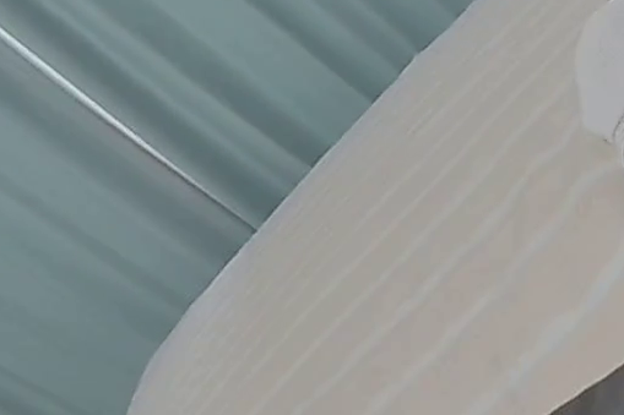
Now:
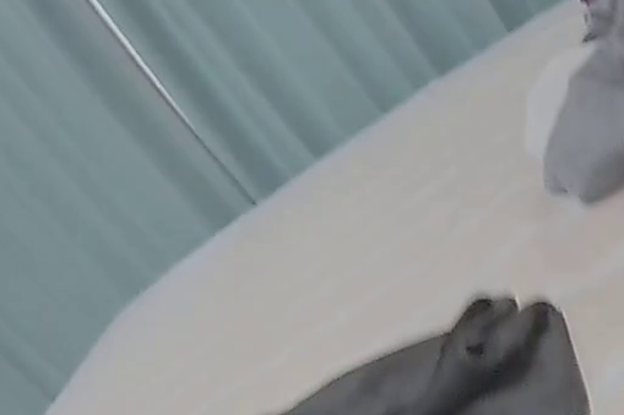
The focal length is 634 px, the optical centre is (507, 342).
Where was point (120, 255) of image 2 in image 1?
[134, 308]
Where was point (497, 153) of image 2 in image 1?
[541, 136]
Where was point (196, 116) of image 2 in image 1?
[178, 150]
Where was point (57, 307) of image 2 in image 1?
[83, 375]
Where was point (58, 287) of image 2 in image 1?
[79, 354]
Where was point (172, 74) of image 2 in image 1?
[142, 113]
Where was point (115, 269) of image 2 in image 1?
[133, 324]
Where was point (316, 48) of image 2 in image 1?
[286, 51]
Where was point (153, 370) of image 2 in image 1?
out of view
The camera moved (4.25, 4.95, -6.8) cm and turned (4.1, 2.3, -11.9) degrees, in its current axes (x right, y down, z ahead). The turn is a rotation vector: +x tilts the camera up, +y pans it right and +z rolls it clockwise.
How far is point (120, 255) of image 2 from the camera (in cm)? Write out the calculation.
Match in image 1: (134, 308)
Lens distortion: too large to triangulate
Depth ≈ 159.1 cm
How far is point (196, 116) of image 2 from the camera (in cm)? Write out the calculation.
Match in image 1: (178, 150)
Lens distortion: too large to triangulate
Depth ≈ 143.3 cm
